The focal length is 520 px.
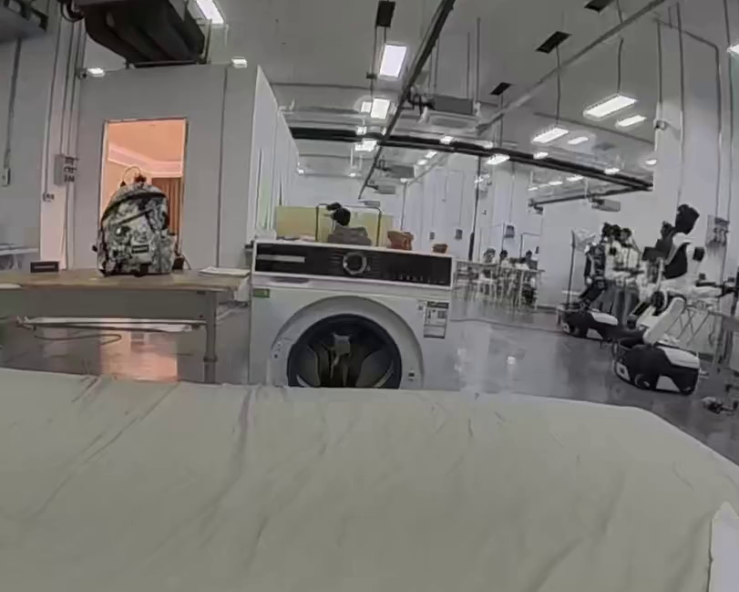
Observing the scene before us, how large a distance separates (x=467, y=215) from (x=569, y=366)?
3.608m

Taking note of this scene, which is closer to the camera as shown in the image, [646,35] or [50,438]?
[50,438]

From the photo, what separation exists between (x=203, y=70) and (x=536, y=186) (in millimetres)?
4877

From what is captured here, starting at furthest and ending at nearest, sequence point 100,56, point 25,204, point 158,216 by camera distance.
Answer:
point 100,56, point 25,204, point 158,216

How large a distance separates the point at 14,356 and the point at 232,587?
405.0 centimetres

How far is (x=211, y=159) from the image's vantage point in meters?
6.163

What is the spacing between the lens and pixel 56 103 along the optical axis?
536.1 centimetres

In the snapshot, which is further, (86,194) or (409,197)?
(409,197)

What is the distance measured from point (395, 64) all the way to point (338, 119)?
1.449 metres

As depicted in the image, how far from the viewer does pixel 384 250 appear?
4.901ft

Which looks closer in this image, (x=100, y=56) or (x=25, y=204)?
(x=25, y=204)

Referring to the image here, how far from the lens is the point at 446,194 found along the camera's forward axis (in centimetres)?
771.3

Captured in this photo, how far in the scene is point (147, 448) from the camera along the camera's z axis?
612mm

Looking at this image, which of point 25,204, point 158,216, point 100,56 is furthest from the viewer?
point 100,56

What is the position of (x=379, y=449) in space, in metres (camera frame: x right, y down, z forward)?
(0.016, 0.208, 0.687)

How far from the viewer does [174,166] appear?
633.8 cm

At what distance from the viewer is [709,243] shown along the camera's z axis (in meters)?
5.735

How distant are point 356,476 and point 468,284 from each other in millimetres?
6950

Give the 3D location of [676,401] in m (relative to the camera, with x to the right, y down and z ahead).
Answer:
(2.451, 0.717, 3.620)

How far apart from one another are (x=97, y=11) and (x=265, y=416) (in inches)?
220.48

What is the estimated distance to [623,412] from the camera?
1.005 m

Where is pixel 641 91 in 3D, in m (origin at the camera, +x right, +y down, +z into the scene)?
(4.015, -3.158, 6.799)

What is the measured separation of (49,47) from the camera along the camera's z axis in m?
5.102
